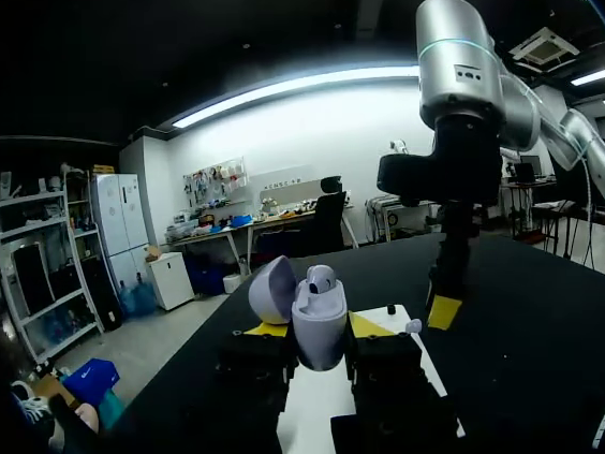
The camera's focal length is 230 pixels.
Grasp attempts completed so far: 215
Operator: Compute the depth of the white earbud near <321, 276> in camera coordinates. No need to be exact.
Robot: 0.1 m
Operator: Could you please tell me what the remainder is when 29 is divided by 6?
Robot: The remainder is 5, since 6 times 4 is 24 and 29 minus 24 is 5.
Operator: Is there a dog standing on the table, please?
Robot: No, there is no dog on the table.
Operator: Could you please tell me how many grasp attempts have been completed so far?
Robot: 215 grasp attempts
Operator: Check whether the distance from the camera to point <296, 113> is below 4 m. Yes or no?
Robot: yes
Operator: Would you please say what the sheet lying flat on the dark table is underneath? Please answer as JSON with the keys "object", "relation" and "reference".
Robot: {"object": "white sheet", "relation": "under", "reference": "the gripper's jaws"}
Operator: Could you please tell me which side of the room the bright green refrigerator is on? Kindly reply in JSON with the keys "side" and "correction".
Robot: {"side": "left", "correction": "The refrigerator is white, not bright green."}
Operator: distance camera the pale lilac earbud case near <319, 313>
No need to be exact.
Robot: 0.1 m
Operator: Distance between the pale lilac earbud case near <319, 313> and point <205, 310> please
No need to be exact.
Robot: 2.5 m
